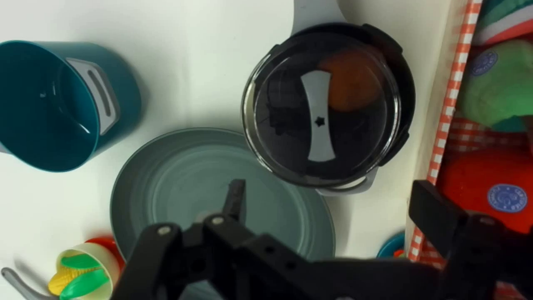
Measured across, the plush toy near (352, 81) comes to 3.6 centimetres.
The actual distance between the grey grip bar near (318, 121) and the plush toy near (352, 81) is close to 3.6 centimetres.
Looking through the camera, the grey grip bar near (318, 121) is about 21.6 centimetres away.
